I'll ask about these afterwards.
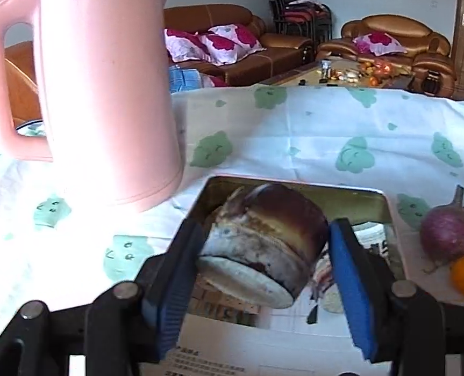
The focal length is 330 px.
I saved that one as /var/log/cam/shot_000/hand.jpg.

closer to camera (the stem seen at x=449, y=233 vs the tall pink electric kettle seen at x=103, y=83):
stem
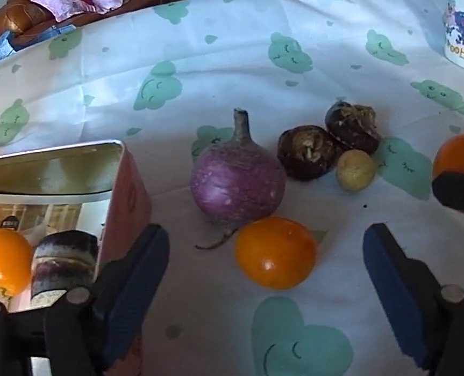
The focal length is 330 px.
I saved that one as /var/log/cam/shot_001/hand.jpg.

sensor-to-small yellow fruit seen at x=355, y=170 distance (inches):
7.3
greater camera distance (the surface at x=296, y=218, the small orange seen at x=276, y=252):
surface at x=296, y=218
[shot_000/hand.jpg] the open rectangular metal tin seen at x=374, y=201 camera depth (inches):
9.9
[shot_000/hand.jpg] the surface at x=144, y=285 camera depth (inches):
3.3
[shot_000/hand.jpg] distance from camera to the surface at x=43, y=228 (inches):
11.1
